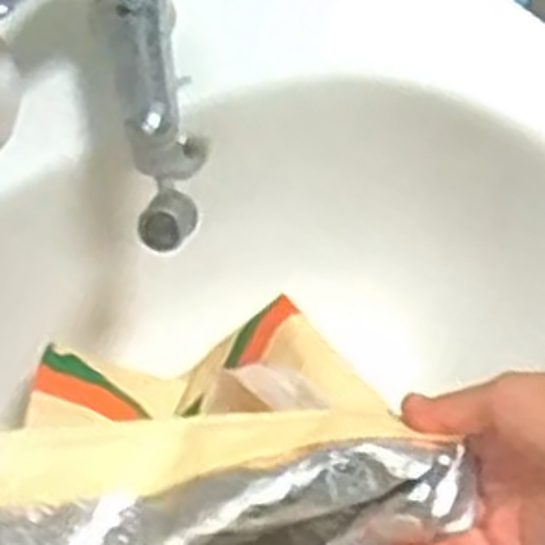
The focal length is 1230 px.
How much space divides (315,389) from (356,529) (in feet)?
0.244

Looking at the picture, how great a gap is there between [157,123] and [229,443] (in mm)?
157

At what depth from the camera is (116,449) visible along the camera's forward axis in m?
0.564

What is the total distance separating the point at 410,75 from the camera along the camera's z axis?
67.7 centimetres

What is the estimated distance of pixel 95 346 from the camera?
76.5cm

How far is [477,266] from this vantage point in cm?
76.6

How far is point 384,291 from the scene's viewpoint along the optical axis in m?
0.794

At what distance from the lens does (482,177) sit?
0.714 m

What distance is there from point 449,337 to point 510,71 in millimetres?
205

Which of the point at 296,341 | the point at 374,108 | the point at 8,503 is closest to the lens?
the point at 8,503

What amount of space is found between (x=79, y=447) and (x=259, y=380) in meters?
0.104

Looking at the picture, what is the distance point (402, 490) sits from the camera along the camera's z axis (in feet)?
1.719

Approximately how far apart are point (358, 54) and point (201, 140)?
102 mm

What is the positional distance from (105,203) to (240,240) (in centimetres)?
9.2

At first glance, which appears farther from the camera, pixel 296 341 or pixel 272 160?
pixel 272 160

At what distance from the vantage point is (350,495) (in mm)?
523

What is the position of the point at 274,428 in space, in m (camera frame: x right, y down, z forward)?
(0.001, 0.070, 0.552)

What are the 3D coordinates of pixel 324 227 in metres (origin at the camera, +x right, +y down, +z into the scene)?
(0.033, -0.028, 0.770)

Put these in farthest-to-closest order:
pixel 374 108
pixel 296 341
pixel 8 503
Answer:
1. pixel 374 108
2. pixel 296 341
3. pixel 8 503

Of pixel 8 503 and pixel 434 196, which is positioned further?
pixel 434 196

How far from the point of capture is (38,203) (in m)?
0.719

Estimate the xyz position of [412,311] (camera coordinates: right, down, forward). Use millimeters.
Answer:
(91, 25, 800)
